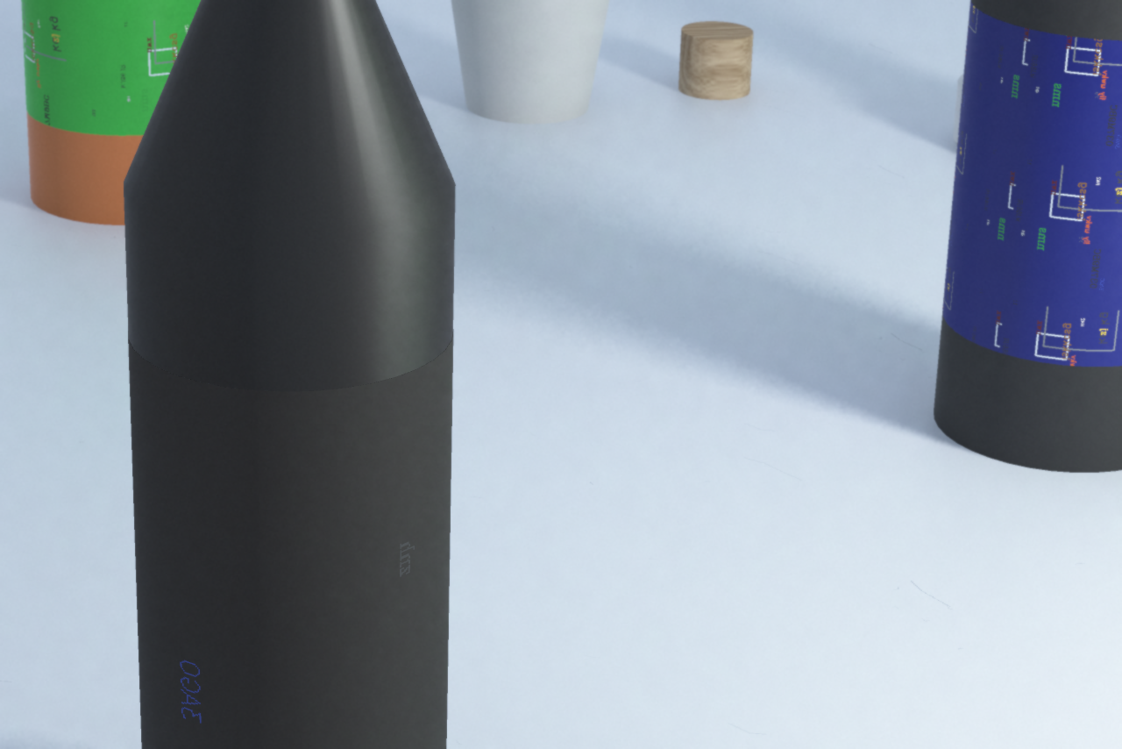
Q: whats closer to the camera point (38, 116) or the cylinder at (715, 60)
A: point (38, 116)
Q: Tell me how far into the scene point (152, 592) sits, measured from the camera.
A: 63.2 cm
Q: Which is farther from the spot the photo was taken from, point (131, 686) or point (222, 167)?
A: point (131, 686)
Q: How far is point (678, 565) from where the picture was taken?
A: 85.9 cm
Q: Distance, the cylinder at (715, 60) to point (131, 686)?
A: 64.8 cm
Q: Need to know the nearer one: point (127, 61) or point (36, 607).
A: point (36, 607)
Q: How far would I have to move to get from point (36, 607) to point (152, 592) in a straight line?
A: 19.8 cm
